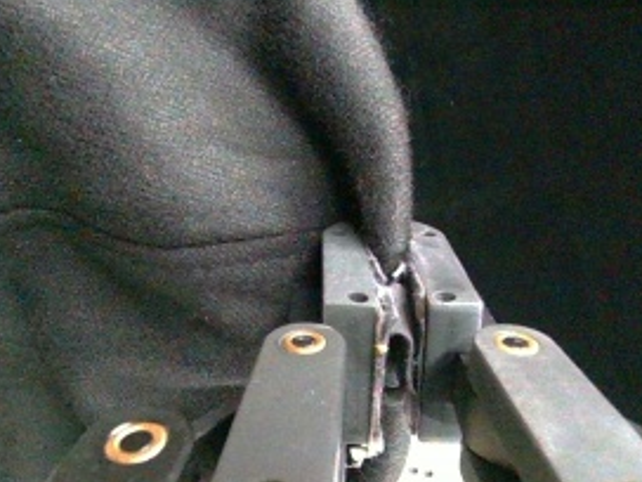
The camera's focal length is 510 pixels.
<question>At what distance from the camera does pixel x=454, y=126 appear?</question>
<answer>Somewhere near 1.334m.</answer>
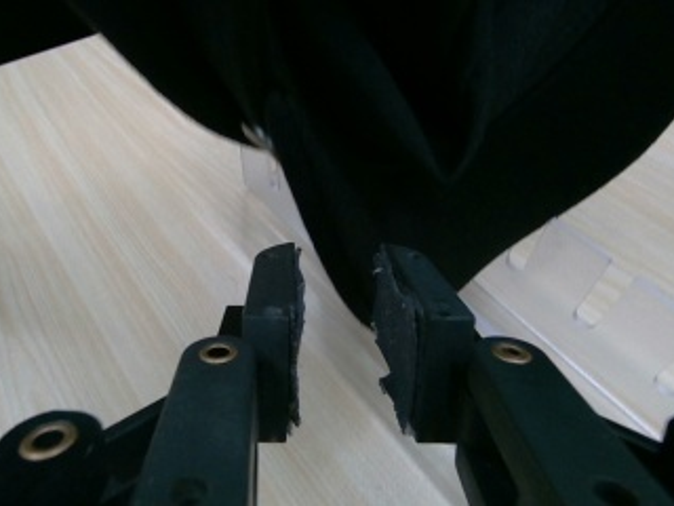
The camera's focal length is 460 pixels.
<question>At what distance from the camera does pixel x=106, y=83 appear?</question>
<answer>Somewhere near 0.351m.</answer>
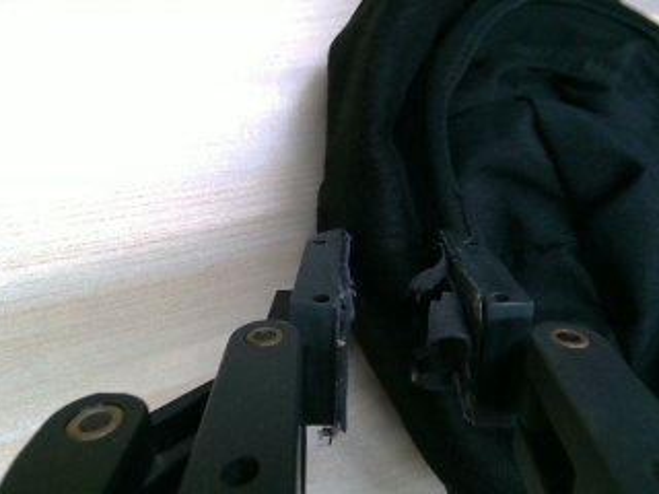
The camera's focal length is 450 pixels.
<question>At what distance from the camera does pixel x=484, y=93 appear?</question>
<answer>Somewhere near 0.161m.</answer>
